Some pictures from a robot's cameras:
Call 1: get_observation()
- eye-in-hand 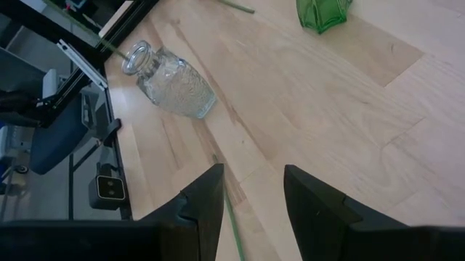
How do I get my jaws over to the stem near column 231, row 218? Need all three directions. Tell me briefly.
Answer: Should be 1.3 cm left, 13.7 cm down and 12.6 cm forward.
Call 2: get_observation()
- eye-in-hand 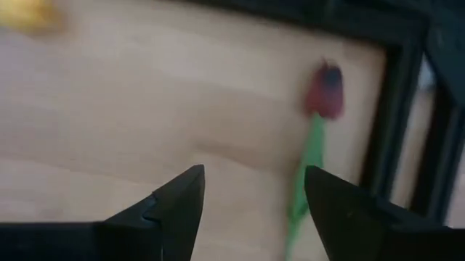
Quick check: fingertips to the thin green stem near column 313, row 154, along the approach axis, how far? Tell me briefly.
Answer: 9.5 cm ahead.
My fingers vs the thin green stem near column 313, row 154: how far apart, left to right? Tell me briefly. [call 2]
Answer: Just about 6.2 cm right.
